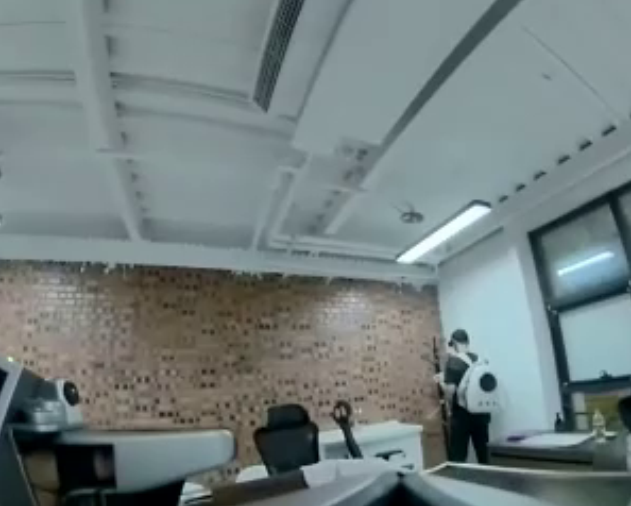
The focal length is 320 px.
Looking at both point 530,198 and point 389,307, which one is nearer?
point 530,198

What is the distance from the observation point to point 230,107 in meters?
2.10

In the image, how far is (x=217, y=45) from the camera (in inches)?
67.84

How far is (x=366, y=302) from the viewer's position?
370.4 centimetres

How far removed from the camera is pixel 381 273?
3.77 m

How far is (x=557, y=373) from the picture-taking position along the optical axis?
92.03 inches

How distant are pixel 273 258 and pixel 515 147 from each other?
8.521 ft

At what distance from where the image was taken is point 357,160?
8.444 feet

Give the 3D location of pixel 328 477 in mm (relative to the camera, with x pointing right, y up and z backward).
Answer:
(5, -507, -635)

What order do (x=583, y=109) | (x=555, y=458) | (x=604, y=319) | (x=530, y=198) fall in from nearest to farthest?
(x=555, y=458)
(x=583, y=109)
(x=604, y=319)
(x=530, y=198)

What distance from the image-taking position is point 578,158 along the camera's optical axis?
7.214 ft

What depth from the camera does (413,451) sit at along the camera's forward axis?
8.494 ft

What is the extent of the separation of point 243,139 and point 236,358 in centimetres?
200.0

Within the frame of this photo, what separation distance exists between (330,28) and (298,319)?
8.938ft

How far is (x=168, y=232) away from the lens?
3588mm

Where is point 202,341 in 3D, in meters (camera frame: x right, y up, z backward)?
(-1.131, -0.830, -3.143)

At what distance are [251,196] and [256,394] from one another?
1875 mm

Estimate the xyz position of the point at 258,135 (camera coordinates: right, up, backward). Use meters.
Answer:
(-0.428, 0.848, -2.377)

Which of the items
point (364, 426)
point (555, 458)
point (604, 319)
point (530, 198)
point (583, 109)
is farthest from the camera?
point (364, 426)

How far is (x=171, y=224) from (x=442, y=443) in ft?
12.69

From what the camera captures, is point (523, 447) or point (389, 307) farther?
point (389, 307)

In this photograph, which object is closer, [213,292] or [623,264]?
[623,264]

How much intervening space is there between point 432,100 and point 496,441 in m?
2.24
